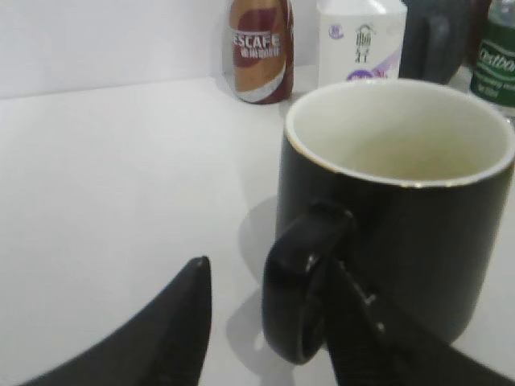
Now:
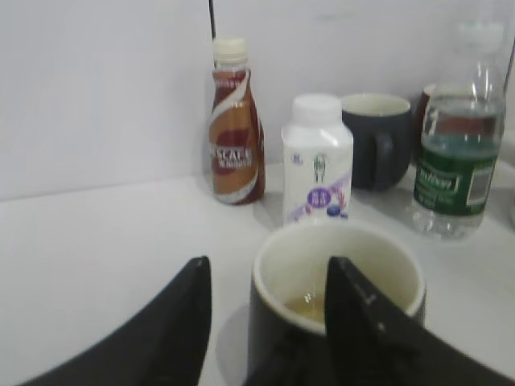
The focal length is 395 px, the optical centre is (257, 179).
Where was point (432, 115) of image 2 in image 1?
out of view
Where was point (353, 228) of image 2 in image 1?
[414, 86]
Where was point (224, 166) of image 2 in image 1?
[248, 55]
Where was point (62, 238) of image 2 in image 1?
[69, 133]
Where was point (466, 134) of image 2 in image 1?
out of view
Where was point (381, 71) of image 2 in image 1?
out of view
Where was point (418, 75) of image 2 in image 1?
out of view
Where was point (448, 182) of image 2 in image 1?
out of view
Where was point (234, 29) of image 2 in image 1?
out of view
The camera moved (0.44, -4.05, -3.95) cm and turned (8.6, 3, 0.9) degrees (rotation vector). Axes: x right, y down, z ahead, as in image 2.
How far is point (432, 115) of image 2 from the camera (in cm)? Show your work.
Same point in image 1: out of view, so can't triangulate
Depth ≈ 32.2 cm
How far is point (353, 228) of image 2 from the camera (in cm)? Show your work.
Same point in image 1: (414, 86)
Lens distortion: small
Without the rotation = (414, 86) rotated by (-8.6, -3, -0.9) degrees = (386, 146)
Shift in y = 146 − 228 = -82 px
Pixels from centre = 146 − 179 = -33 px
Depth = (focal length × move down − pixels from centre × move ahead) / shift = (395 × (-4.05) − (-33) × (-3.95)) / (-82) = (-1599.75 − 130.35) / (-82) = -1730.1 / (-82) = 21.1 cm
